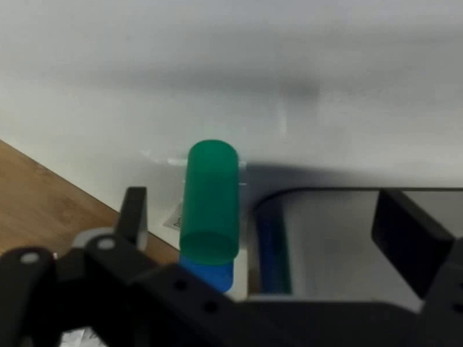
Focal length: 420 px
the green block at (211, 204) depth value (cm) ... 21.2
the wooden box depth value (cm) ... 24.0
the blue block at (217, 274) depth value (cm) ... 22.2
